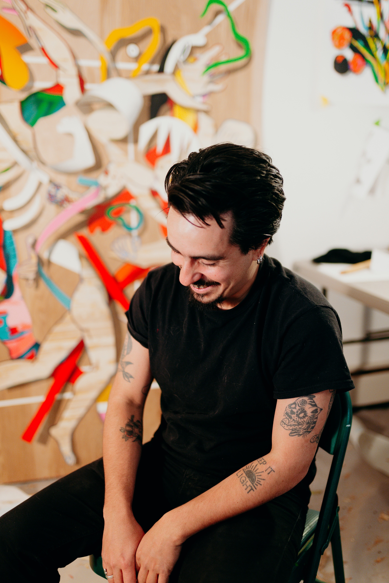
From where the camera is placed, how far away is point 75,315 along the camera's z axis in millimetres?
1826

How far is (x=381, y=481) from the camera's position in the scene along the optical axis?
186cm

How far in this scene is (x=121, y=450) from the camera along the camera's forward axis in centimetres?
107

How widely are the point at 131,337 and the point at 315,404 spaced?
0.54m

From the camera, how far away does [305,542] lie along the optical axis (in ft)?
3.15

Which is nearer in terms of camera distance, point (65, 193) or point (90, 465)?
point (90, 465)

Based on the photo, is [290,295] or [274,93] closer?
[290,295]

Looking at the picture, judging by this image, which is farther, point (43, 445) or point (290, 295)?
point (43, 445)

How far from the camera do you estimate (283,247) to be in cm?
215

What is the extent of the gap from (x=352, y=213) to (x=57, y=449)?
186 cm

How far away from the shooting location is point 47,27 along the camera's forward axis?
1.59 metres

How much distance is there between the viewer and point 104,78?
1.67 m

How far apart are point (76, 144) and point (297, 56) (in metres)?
1.06

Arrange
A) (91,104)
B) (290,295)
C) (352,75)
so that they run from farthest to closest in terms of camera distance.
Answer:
(352,75), (91,104), (290,295)

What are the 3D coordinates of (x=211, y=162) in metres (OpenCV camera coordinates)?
(0.04, -0.29, 0.94)

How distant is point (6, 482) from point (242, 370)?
4.78 ft

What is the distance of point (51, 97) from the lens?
5.39 feet

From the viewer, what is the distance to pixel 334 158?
2.09m

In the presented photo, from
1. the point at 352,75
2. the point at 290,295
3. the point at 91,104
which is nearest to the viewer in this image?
the point at 290,295

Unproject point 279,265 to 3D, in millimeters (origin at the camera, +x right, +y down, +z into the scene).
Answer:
(221, -66, 1095)

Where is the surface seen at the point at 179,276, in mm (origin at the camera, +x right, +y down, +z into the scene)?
(-40, -38, 1105)

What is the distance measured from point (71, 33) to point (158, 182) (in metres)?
0.63

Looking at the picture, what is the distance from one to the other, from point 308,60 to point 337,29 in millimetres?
211
